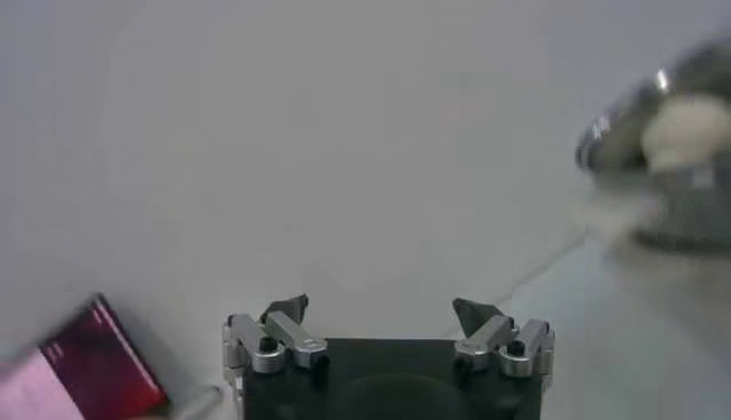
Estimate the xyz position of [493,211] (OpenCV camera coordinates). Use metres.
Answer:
(0.222, 0.000, 0.657)

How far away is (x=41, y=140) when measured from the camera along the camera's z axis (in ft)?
2.247

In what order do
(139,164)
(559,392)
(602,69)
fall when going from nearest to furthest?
(559,392), (602,69), (139,164)

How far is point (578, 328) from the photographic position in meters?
0.492

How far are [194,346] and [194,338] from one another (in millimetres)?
16

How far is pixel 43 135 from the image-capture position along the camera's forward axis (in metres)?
0.683

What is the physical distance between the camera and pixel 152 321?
720 millimetres

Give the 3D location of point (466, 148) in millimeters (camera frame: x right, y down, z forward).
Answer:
(171, -108, 646)

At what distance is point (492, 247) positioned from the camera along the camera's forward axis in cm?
66.4

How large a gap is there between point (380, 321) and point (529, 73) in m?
0.502

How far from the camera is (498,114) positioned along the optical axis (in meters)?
0.636

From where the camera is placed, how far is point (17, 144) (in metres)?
0.688

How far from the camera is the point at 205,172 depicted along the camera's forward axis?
676 mm

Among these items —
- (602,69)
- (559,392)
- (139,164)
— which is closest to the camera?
(559,392)

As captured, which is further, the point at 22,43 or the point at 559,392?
the point at 22,43

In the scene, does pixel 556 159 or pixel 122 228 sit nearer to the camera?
pixel 556 159

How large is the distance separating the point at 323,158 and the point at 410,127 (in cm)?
16.0

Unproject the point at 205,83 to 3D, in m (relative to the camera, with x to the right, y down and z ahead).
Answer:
(-0.284, -0.224, 0.654)

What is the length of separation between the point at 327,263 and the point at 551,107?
0.471m

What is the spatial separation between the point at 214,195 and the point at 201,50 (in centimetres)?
25.2

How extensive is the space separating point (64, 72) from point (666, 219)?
89.5cm

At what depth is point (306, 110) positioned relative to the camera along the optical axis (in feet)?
2.137
